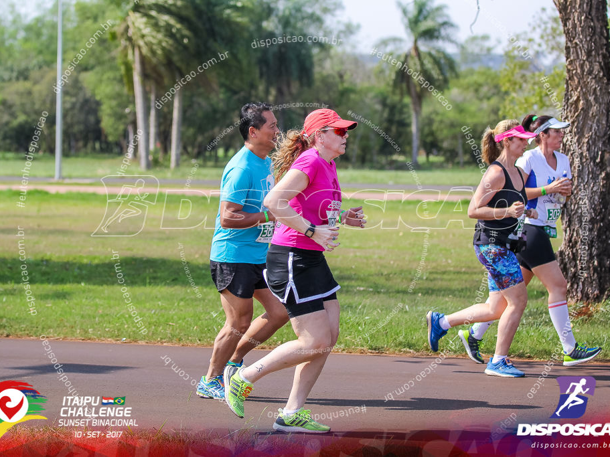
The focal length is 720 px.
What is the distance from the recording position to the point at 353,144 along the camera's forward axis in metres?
52.5

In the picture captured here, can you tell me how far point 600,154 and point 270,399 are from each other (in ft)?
15.5

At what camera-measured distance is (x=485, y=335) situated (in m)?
7.26

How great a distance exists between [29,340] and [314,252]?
4038 millimetres

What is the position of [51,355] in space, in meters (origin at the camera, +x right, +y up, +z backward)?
(-2.29, -1.15, -6.46)

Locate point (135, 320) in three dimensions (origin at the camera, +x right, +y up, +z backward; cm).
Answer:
(-187, -102, -788)

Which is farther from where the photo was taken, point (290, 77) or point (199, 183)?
point (290, 77)

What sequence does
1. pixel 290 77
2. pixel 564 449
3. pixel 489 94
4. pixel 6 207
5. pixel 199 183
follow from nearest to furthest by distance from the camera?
pixel 564 449 < pixel 6 207 < pixel 199 183 < pixel 290 77 < pixel 489 94

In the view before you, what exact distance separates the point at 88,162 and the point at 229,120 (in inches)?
467

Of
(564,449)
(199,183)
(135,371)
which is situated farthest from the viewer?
(199,183)

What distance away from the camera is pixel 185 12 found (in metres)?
32.7

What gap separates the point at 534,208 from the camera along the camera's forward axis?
20.3 ft

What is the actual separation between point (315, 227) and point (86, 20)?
198 feet

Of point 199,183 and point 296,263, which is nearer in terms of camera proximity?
point 296,263

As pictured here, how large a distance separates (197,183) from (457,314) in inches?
983

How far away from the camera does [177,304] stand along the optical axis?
8.98 metres

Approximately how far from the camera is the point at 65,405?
16.3 feet

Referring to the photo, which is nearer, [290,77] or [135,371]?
[135,371]

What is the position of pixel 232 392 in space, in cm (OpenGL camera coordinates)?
(-47, -105, -458)

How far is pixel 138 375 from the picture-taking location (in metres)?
5.89

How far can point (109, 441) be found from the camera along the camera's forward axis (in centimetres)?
413

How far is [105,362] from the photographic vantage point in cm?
626

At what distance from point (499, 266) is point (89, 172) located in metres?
36.8
